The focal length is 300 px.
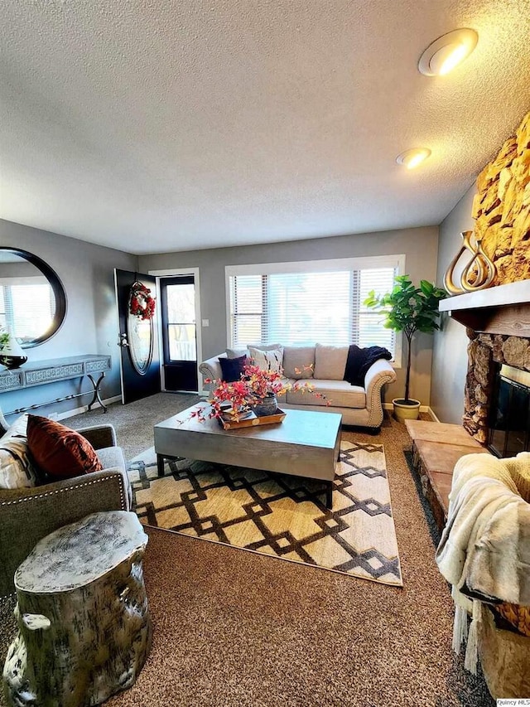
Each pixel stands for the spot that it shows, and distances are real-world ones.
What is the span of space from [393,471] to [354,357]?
5.59 feet

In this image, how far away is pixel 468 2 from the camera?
3.53ft

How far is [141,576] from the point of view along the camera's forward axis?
1.18 meters

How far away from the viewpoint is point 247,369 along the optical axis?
8.29ft

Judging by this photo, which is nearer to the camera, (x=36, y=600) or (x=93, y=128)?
(x=36, y=600)

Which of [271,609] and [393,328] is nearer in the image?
[271,609]

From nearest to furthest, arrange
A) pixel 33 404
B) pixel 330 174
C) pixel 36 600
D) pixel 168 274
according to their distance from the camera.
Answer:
1. pixel 36 600
2. pixel 330 174
3. pixel 33 404
4. pixel 168 274

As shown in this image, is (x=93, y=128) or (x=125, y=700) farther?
(x=93, y=128)

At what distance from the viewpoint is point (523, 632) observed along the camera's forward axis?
0.91 meters

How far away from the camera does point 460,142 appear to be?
201 centimetres

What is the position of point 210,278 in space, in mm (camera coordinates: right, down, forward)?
(-938, -1289, 5121)

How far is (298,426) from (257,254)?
10.8 feet

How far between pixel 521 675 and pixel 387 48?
233 centimetres

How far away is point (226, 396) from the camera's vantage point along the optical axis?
7.88ft

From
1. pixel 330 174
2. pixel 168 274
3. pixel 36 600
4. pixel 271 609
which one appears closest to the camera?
pixel 36 600

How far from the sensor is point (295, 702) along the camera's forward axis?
104 cm

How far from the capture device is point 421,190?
9.12 ft

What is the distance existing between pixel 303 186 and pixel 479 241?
4.85 ft

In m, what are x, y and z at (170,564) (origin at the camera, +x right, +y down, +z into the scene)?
(-0.53, 1.17, 1.64)

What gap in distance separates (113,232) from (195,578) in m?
4.13

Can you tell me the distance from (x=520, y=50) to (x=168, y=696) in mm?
2931

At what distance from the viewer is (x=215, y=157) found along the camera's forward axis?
213 centimetres

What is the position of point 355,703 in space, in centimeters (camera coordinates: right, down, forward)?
(32, 123, 104)
